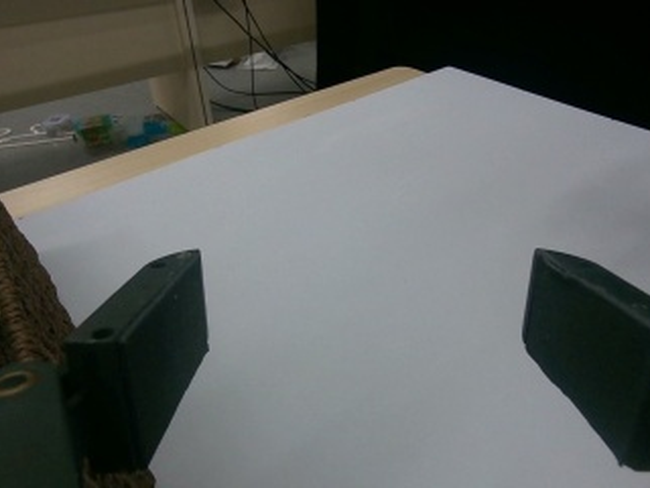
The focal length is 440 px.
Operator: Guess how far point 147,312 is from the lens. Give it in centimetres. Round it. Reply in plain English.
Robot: The z-distance from the camera to point 147,312 is 7 centimetres.
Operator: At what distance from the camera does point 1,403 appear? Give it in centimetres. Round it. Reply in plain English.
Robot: Relative to the camera, point 1,403 sits at a depth of 6 centimetres.
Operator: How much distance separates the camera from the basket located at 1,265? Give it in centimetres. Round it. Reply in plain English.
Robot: Along the camera's viewing axis, the basket located at 1,265 is 17 centimetres out.
